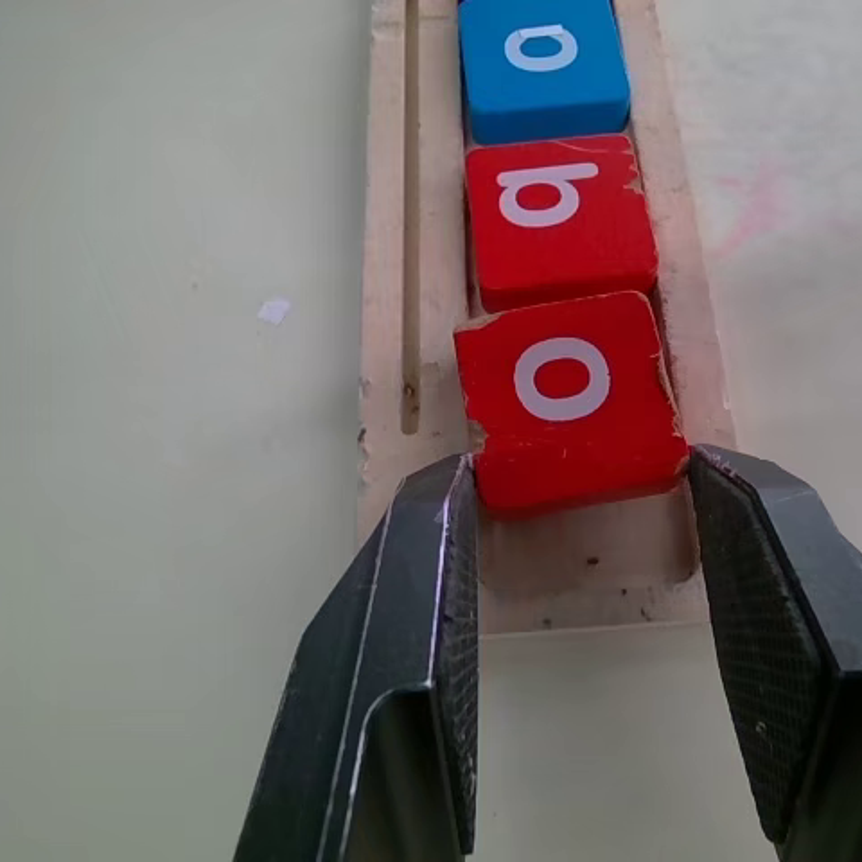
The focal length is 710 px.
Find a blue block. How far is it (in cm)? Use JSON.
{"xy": [543, 63], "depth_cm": 14.0}
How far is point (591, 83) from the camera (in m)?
0.139
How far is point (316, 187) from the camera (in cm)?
14.7
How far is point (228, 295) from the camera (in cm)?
13.9
